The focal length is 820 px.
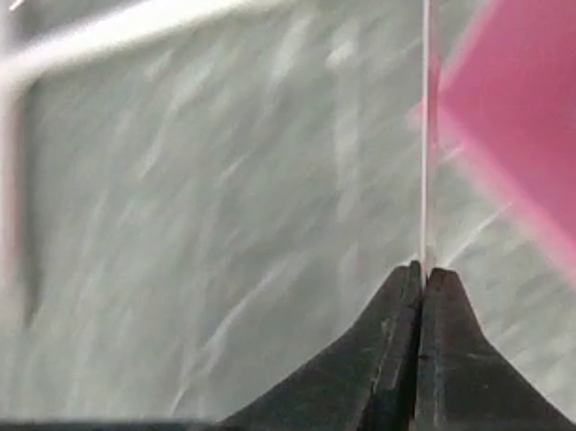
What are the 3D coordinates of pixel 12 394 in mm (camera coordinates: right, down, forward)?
(-219, 145, 728)

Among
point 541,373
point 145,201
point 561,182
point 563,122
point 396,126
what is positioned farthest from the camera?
point 145,201

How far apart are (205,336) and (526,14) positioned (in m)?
0.311

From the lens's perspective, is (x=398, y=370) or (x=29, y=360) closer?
(x=398, y=370)

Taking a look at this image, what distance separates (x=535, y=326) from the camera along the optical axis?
32.0cm

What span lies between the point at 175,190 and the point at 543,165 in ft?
1.000

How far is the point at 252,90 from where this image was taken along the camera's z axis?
0.470 m

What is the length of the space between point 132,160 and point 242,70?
132 millimetres

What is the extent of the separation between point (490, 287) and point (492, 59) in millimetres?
115

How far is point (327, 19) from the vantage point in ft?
1.376

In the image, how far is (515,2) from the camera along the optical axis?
9.90 inches

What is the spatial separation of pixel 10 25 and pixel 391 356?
0.657m

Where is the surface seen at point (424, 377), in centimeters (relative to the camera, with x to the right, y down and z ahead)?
(1.6, 1.8, 9.2)

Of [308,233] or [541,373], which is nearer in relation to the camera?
[541,373]

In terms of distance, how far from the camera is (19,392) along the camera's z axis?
0.719 metres

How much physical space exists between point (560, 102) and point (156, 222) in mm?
319

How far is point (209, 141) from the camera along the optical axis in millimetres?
504

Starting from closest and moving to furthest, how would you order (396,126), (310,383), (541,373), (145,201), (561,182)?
1. (310,383)
2. (561,182)
3. (541,373)
4. (396,126)
5. (145,201)

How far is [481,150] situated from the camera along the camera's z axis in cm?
26.0

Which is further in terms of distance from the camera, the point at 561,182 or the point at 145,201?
the point at 145,201

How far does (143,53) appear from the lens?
566 mm

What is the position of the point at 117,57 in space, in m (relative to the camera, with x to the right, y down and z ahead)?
(-0.114, -0.110, 0.593)

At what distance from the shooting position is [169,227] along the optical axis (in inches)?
21.26
